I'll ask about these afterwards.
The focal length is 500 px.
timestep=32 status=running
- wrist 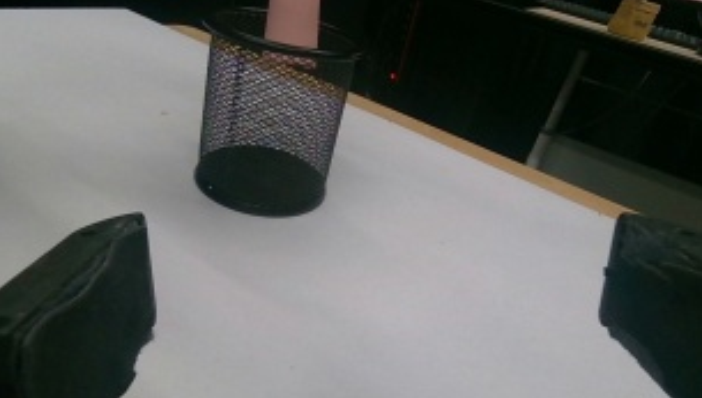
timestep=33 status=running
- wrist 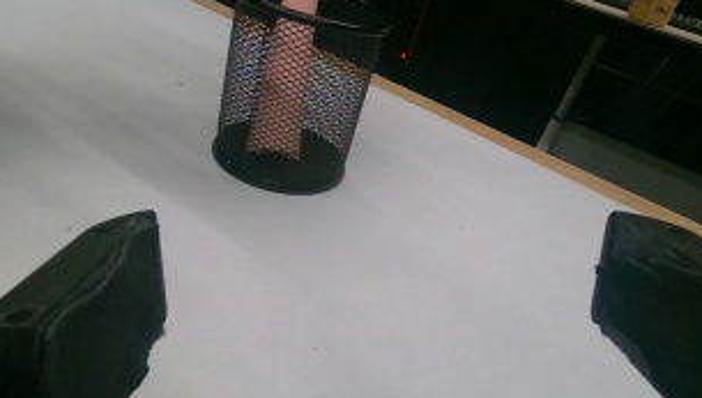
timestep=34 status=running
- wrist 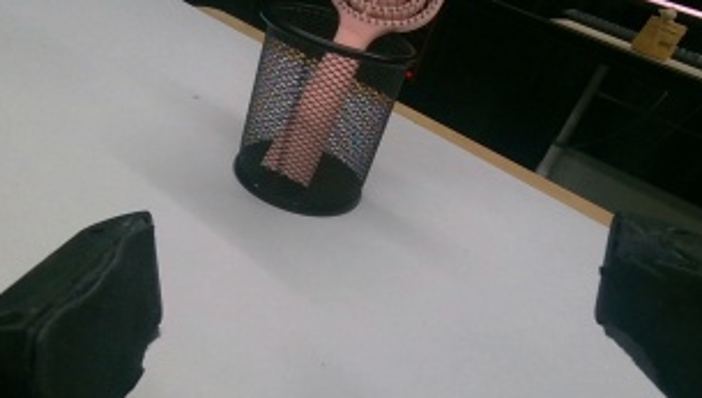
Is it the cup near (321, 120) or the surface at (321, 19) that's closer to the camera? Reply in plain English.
That's the cup near (321, 120).
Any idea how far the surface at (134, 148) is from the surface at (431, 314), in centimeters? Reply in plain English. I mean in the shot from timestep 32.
Looks like 21.6 cm.
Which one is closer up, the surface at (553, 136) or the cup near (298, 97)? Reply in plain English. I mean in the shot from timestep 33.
The nearer one is the cup near (298, 97).
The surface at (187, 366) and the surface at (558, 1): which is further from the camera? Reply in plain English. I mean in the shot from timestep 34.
I think the surface at (558, 1).
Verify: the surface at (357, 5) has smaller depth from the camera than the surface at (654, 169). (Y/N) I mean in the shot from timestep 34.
Y
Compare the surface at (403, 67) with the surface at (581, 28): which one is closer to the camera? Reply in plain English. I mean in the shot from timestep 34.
The surface at (403, 67) is nearer.
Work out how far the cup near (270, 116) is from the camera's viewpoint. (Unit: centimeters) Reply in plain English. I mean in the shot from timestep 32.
26.1 cm.
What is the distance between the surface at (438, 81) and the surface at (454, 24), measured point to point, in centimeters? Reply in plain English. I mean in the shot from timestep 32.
About 20.0 cm.
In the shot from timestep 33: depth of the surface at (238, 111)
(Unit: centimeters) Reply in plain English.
Depth: 27.0 cm.
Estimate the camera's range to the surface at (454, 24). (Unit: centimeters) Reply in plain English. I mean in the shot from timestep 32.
172.1 cm or so.
